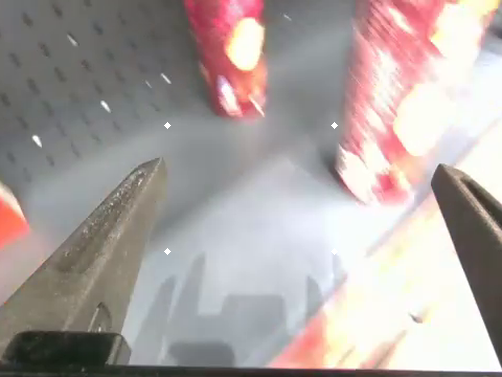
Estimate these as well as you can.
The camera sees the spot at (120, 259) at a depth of 9.1 cm.
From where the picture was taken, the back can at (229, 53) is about 34.8 cm away.
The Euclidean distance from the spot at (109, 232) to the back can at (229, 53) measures 29.7 cm.
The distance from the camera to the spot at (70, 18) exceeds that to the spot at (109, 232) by 21.9 cm.
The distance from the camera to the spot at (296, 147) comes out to 36.6 cm.
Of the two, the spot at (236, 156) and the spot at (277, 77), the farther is the spot at (277, 77).
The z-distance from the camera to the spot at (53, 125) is 34.7 cm.
